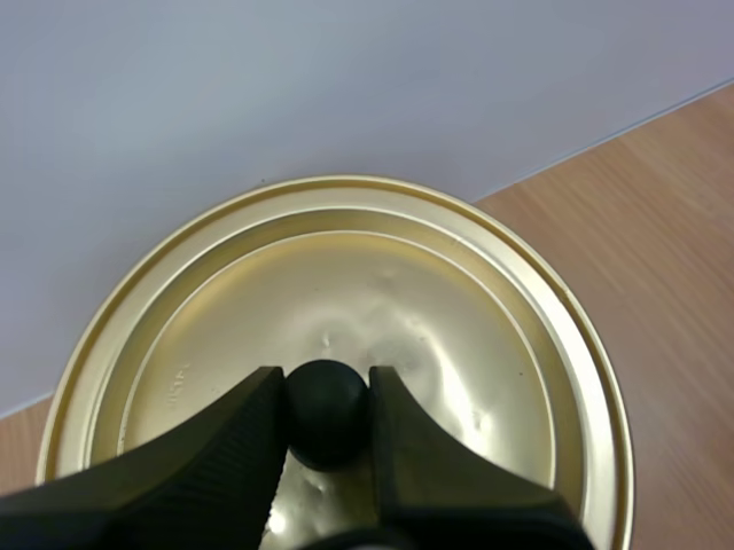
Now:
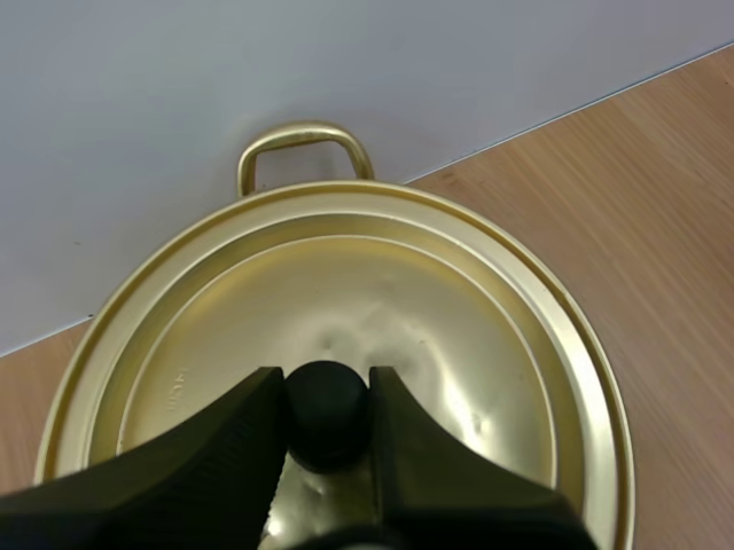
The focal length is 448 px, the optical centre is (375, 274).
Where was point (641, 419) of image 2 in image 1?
[663, 462]
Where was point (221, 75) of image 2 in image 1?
[241, 143]
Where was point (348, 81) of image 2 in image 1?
[359, 140]
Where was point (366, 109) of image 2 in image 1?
[377, 163]
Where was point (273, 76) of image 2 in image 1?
[288, 140]
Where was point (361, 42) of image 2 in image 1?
[370, 106]
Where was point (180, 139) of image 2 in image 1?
[203, 200]
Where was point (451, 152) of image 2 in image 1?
[461, 196]
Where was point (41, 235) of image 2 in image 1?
[75, 291]
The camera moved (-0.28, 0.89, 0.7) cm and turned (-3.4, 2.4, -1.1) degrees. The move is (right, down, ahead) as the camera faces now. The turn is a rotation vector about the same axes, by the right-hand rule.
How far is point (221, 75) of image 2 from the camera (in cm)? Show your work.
In image 1: (241, 143)
Lens distortion: small
With the camera's turn undone = (241, 143) rotated by (3.4, -2.4, 1.1) degrees = (220, 109)
Disparity in y = 109 - 75 = 34 px
Pixels from centre = 109 - 274 = -165 px
Depth = (focal length * move down - pixels from centre * move ahead) / disparity = (448 * 0.89 - (-165) * 0.7) / 34 = (398.72 - (-115.5)) / 34 = 514.22 / 34 = 15.1 cm
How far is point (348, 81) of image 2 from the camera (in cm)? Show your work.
In image 1: (359, 140)
Lens distortion: small
With the camera's turn undone = (359, 140) rotated by (3.4, -2.4, 1.1) degrees = (343, 110)
Disparity in y = 110 - 81 = 29 px
Pixels from centre = 110 - 274 = -164 px
Depth = (focal length * move down - pixels from centre * move ahead) / disparity = (448 * 0.89 - (-164) * 0.7) / 29 = (398.72 - (-114.8)) / 29 = 513.52 / 29 = 17.7 cm
